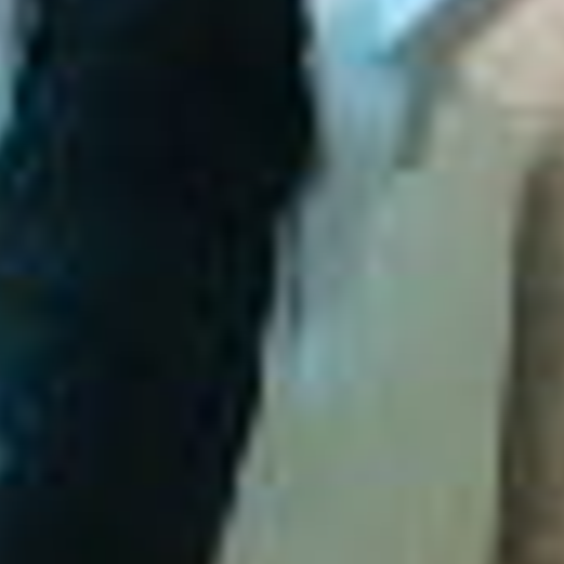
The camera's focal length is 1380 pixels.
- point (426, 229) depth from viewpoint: 27.6 centimetres
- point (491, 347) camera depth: 28.6 centimetres
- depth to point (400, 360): 25.4 centimetres
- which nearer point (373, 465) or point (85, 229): point (85, 229)
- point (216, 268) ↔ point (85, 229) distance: 1.5 centimetres
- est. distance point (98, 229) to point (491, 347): 16.1 centimetres
